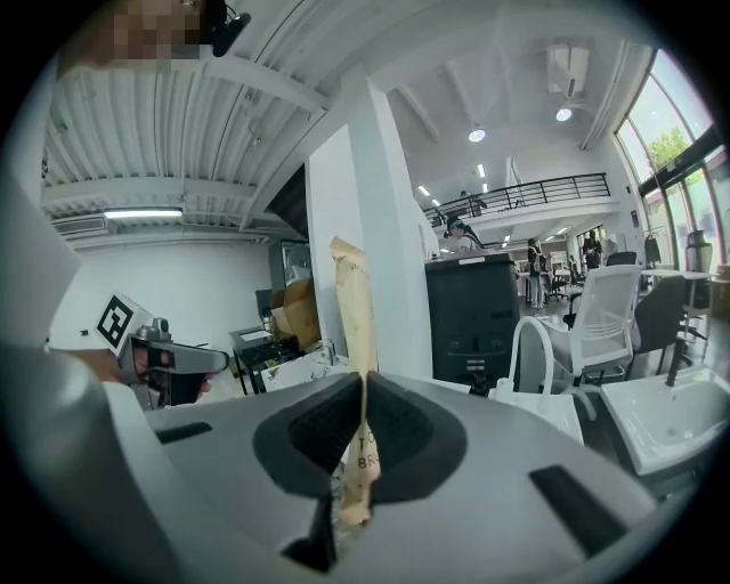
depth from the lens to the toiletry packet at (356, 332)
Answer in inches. Close to 4.6 in.
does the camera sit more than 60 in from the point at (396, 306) no
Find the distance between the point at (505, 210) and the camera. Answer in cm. It's about 402.9 cm away.
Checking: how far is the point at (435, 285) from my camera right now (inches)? It's roughly 36.1 in from the lens.
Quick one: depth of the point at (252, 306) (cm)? 334.3 cm.
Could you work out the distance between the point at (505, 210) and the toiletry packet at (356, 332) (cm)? Approximately 624.6 cm.
